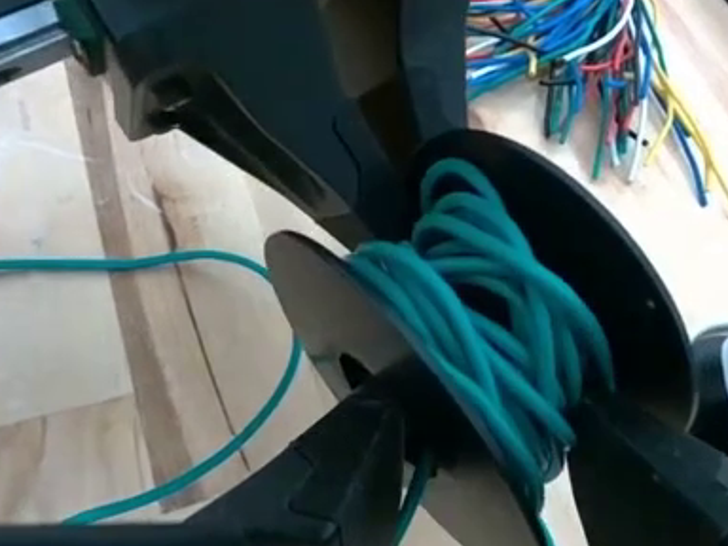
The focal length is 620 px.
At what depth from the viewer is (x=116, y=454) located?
14.9 cm

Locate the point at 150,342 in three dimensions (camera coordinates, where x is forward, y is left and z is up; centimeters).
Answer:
(16.6, 5.5, -1.8)

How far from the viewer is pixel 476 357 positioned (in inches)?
3.54

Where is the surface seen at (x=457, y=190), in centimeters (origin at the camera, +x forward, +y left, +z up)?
(10.7, -1.7, 1.4)

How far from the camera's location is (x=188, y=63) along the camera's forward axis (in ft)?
0.318

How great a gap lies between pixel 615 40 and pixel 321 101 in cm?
21.0

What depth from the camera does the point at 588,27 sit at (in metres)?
0.265

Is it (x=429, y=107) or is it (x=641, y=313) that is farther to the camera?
(x=429, y=107)

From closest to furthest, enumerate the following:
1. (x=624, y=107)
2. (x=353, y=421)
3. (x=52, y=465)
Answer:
(x=353, y=421)
(x=52, y=465)
(x=624, y=107)

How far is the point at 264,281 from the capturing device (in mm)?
183

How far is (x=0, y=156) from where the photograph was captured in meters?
0.188

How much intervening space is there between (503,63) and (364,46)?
0.147m

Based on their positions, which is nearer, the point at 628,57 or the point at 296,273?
the point at 296,273

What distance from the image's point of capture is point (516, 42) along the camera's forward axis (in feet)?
0.825

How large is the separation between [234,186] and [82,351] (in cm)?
6.7

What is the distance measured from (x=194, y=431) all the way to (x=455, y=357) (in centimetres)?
8.8

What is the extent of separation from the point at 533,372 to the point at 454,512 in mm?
31

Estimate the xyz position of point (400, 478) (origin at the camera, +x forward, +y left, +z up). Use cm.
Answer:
(9.4, -0.6, -3.2)

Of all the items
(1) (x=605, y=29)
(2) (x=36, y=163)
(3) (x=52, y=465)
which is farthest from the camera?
(1) (x=605, y=29)

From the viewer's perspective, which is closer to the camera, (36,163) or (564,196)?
(564,196)

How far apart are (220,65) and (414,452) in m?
0.070

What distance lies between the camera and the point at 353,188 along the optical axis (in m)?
0.113

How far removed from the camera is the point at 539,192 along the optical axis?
9.5 centimetres
